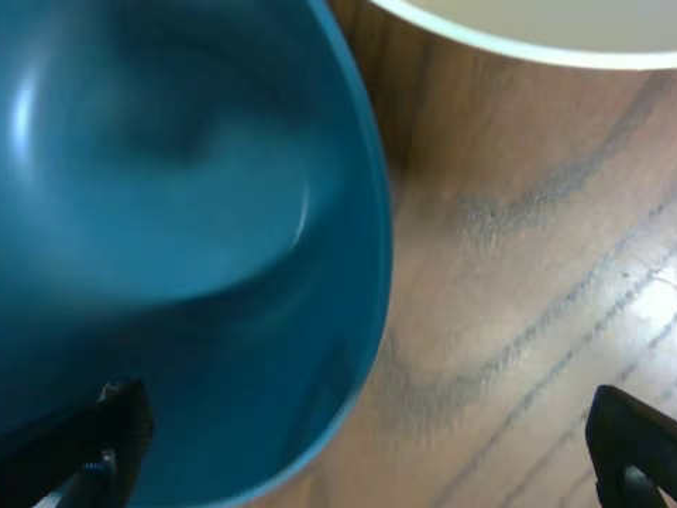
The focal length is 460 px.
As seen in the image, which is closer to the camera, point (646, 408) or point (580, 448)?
point (646, 408)

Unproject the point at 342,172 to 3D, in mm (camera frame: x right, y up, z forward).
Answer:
(1, 25, 142)

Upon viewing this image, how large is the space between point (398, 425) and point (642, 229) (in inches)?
4.37

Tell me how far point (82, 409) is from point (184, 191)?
102 mm

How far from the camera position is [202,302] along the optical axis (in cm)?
17.5

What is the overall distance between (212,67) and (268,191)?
1.70 inches

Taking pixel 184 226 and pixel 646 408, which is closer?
pixel 646 408

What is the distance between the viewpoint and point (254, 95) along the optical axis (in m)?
0.15

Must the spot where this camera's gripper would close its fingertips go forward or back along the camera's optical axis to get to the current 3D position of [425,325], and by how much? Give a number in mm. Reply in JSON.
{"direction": "forward", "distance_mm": 67}

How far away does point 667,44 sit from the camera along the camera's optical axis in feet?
0.23

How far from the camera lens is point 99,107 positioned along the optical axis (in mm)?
162

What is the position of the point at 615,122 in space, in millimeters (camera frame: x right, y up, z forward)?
(80, 38, 127)

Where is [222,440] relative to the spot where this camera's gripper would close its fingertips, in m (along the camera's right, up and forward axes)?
(-0.039, -0.021, 0.044)

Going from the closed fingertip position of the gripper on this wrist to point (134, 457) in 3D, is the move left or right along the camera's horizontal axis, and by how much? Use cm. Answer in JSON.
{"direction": "left", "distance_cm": 4.5}

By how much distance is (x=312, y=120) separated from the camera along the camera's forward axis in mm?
144

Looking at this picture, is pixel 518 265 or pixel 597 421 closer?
pixel 597 421

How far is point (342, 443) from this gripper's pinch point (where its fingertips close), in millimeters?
103

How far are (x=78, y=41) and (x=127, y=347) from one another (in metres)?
0.11

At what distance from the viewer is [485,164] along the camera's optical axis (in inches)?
5.50

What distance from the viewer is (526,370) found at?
158mm

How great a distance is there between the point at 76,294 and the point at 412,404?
133 mm

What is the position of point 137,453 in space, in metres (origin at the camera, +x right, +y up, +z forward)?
(-0.040, -0.040, 0.094)

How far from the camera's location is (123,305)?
0.586 ft

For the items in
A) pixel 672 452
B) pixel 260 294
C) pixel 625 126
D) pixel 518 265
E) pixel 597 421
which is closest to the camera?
pixel 672 452

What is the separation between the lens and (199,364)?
0.542 feet

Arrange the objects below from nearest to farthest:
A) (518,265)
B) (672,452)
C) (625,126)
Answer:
(672,452) < (625,126) < (518,265)

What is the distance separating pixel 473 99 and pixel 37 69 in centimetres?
14.4
